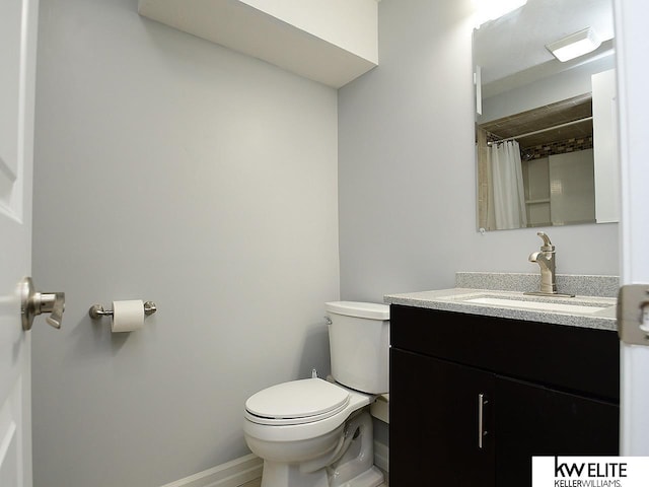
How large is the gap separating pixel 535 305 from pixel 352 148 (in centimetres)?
138

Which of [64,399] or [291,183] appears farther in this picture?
[291,183]

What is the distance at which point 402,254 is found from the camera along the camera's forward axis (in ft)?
6.13

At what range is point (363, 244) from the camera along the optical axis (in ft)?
6.82

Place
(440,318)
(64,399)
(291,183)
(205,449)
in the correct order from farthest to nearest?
(291,183), (205,449), (64,399), (440,318)

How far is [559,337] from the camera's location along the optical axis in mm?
878

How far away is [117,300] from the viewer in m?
1.48

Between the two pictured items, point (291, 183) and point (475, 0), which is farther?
point (291, 183)

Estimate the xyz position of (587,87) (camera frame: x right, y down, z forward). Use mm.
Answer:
(940, -556, 1274)

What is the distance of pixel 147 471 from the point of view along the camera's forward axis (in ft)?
4.99

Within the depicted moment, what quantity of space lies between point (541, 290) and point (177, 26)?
6.30 feet

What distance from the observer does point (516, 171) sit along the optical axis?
4.80ft

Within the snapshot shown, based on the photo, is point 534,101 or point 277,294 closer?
point 534,101

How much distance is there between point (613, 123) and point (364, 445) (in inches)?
68.0

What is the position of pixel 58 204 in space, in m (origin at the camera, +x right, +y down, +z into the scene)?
(-1.03, -0.15, 1.38)

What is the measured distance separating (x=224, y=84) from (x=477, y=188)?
133cm

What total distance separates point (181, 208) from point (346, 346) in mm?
1023

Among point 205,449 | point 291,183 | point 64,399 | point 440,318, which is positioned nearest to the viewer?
point 440,318

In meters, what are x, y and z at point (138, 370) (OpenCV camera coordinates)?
(-0.79, 0.54, 1.52)

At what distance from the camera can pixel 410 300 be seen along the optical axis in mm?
1230

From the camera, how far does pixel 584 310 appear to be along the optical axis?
1.00m

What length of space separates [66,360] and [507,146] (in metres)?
1.95

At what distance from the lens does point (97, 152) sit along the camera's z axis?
1.47 meters
